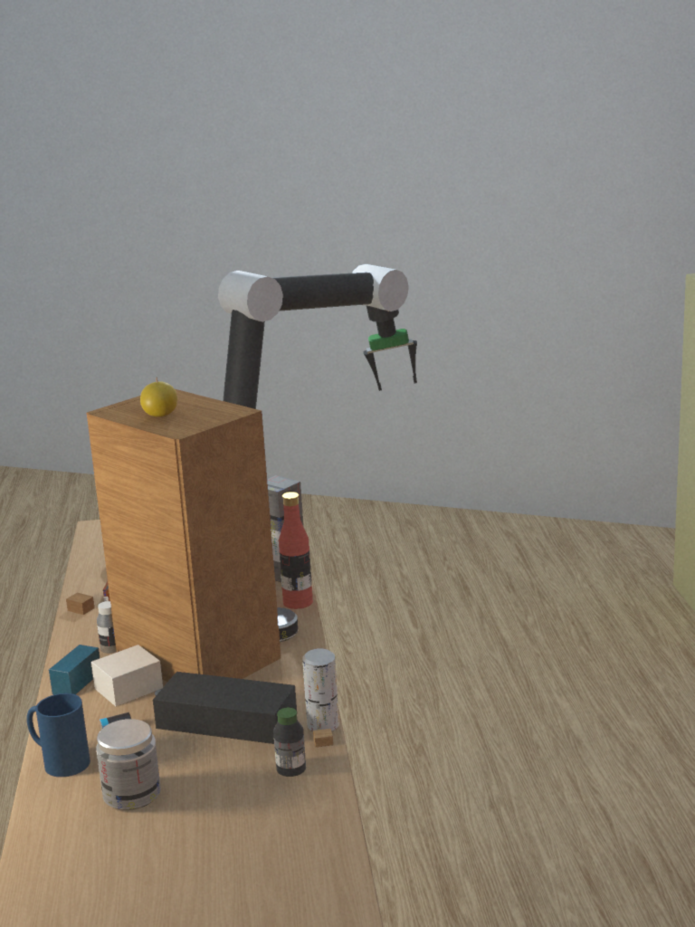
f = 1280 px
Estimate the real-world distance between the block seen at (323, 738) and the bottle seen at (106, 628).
0.54 meters
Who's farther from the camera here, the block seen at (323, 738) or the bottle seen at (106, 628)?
the bottle
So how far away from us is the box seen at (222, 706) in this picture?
2.09 meters
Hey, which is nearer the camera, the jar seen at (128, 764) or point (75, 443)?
the jar seen at (128, 764)
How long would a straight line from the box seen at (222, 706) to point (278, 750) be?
0.15 meters
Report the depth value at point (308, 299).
2.76 meters
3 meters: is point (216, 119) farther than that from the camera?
yes
